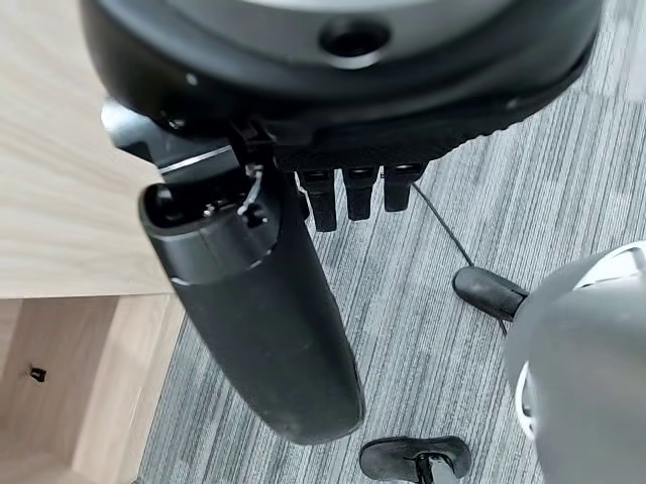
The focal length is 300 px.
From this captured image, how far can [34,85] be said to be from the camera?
229mm

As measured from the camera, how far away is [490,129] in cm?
6.1

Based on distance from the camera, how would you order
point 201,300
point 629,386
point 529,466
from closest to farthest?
point 201,300
point 629,386
point 529,466

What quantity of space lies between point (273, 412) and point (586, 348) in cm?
13.5

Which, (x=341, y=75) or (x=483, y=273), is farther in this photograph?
(x=483, y=273)

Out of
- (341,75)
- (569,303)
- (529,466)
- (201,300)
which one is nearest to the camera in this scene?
(341,75)

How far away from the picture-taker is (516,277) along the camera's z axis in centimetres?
51.9

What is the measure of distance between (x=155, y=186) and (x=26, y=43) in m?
0.273

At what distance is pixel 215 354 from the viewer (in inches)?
3.08

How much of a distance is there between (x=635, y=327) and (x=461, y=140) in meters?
0.118

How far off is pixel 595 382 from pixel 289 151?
0.151 metres

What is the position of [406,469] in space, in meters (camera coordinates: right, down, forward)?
(0.146, 0.379, 0.530)

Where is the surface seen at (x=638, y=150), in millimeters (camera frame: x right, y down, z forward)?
(519, -165, 494)

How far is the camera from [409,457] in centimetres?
53.0

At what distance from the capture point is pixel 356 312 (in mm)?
569

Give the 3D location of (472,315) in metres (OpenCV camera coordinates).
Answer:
(0.262, 0.111, 0.530)

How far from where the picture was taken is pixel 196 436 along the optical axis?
58.3 cm

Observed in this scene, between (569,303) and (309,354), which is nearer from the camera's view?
(309,354)

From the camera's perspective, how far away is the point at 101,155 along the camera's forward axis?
0.951 ft

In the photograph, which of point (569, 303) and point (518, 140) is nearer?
point (569, 303)

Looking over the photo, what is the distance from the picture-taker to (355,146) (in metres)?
0.064

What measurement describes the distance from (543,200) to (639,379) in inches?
19.94

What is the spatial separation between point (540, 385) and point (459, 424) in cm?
45.0
